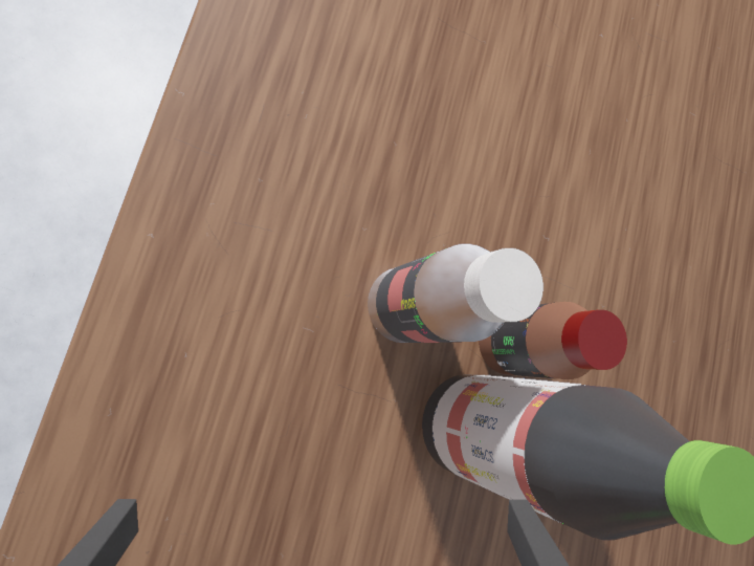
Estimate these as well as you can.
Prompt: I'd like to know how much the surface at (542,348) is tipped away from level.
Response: 65°

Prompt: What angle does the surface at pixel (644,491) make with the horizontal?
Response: 64°

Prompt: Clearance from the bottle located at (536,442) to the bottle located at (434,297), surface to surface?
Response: 0.03 m

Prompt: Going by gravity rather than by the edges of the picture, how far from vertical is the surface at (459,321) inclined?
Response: 23°

